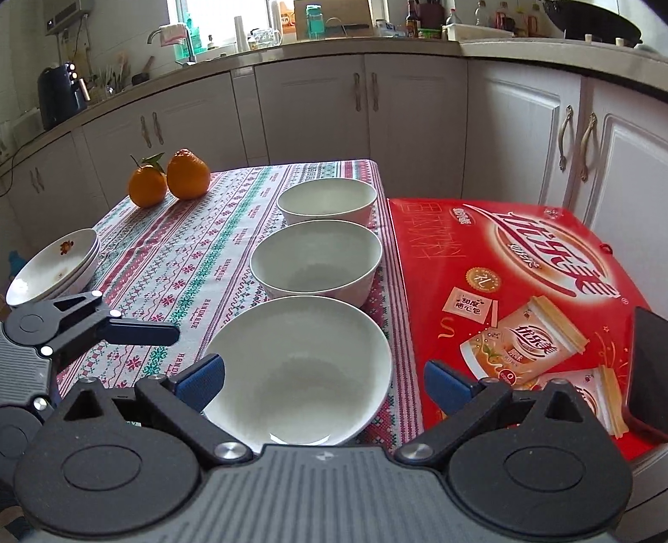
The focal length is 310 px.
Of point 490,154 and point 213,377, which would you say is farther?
point 490,154

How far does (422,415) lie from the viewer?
18.9 centimetres

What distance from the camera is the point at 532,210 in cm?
42.6

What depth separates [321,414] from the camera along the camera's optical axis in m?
0.17

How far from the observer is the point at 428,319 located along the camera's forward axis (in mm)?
276

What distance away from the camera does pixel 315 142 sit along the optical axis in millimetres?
1101

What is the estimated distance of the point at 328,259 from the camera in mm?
300

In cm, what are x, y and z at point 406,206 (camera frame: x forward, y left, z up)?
(44.5, -10.5, 9.4)

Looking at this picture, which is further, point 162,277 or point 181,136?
point 181,136

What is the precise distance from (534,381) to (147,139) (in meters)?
1.39

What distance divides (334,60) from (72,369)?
1101 millimetres

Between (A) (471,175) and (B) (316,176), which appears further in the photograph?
(A) (471,175)

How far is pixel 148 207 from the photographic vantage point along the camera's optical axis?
0.53 metres

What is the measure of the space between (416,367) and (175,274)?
286mm

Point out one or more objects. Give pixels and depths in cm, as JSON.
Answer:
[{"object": "bench", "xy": [183, 258], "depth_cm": 36.9}]

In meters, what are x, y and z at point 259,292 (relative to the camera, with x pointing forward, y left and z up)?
(0.305, 0.073, -0.020)

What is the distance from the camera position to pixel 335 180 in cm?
38.8

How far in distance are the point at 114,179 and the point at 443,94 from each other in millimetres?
1406
